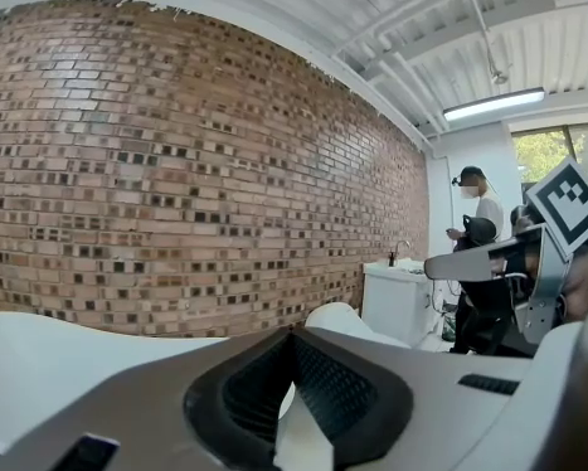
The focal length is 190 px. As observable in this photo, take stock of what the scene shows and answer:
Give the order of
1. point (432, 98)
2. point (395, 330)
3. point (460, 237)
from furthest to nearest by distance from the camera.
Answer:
point (432, 98)
point (395, 330)
point (460, 237)

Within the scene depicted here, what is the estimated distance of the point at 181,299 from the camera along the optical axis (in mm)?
839

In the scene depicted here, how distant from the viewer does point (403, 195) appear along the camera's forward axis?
2.154 metres

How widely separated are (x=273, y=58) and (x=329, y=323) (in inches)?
72.89

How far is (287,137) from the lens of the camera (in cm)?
116.4

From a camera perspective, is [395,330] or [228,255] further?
[395,330]

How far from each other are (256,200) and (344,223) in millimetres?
768

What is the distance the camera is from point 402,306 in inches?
53.57

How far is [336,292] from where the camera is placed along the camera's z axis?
147.9cm

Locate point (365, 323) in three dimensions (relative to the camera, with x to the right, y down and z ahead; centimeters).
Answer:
(66.8, 81.7, 163.4)

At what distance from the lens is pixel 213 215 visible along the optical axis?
922 millimetres

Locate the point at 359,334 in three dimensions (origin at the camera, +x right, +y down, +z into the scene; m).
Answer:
(0.431, 0.651, 1.143)

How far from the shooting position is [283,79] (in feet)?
3.700

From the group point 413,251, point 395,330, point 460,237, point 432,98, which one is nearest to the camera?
point 460,237

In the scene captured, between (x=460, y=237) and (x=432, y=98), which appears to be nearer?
(x=460, y=237)

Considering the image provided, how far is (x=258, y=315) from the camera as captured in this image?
1089 mm

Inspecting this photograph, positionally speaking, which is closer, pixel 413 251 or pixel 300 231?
pixel 300 231

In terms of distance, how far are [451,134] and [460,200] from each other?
1099 millimetres

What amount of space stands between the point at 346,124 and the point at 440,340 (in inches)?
95.04

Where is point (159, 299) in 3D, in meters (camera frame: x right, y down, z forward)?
(-0.647, 0.314, 0.777)

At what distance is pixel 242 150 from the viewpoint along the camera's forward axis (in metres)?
0.994

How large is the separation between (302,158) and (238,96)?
57.3 cm

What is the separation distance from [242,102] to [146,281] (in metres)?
1.113
